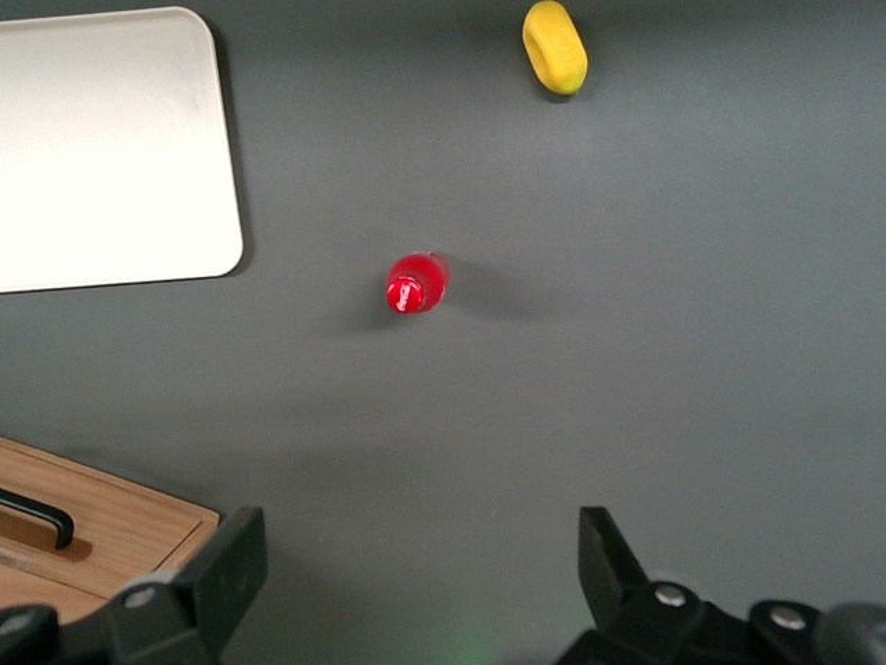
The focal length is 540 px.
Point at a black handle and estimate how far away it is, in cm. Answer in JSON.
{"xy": [10, 499], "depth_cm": 51.7}
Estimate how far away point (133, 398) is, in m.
0.62
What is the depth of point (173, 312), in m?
0.60
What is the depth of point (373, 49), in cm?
54.6
